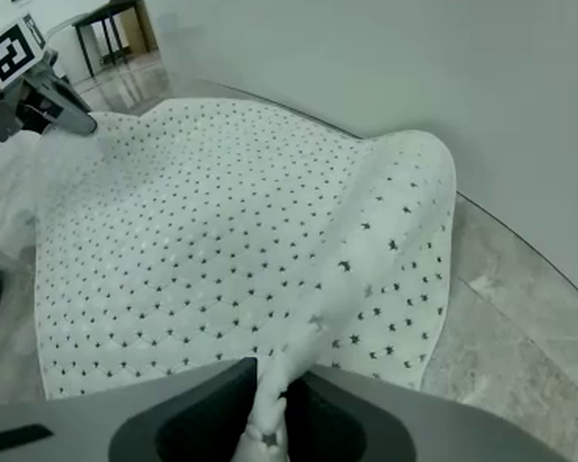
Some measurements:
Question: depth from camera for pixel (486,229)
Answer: That's 183 mm.

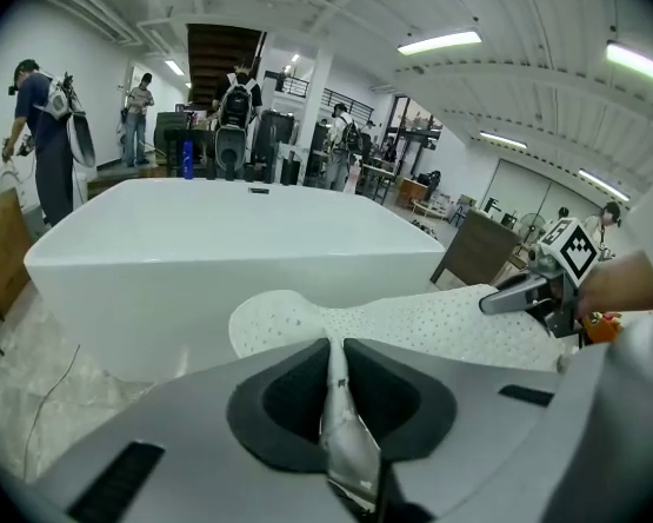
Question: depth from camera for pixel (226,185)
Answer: That's 751 mm.

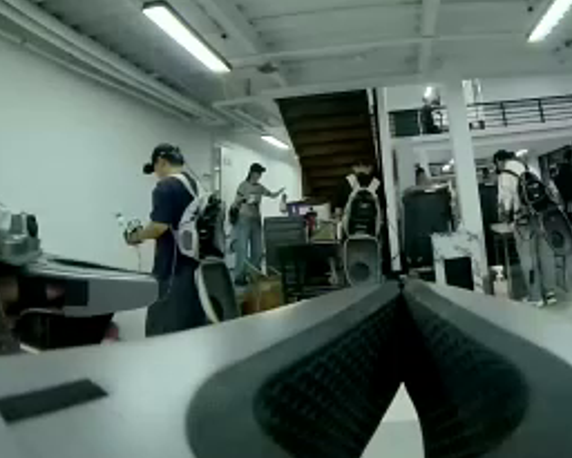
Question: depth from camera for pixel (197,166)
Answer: That's 5090 mm.

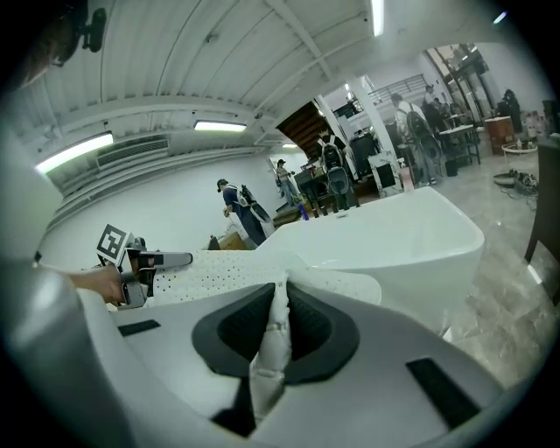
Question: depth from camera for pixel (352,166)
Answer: That's 2826 mm.

